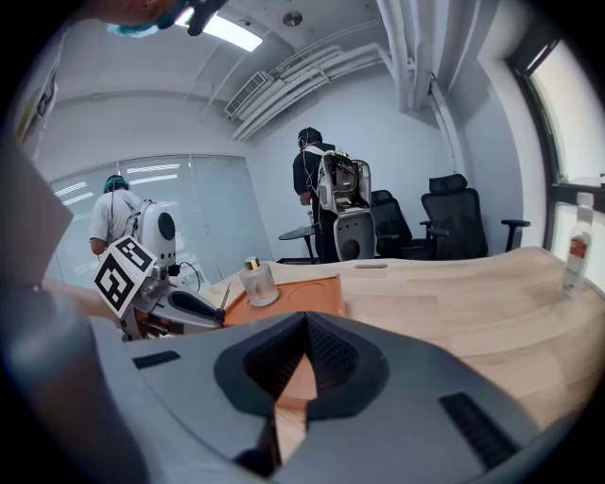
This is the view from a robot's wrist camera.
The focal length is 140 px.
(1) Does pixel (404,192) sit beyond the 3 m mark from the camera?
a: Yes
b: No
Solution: b
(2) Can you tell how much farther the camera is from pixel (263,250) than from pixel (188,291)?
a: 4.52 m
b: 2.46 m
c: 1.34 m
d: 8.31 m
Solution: b
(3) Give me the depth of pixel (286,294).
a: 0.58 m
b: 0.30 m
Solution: b
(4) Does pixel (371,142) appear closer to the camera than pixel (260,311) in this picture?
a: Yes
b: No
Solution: b
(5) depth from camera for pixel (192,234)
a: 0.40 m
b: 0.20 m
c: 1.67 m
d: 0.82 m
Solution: c
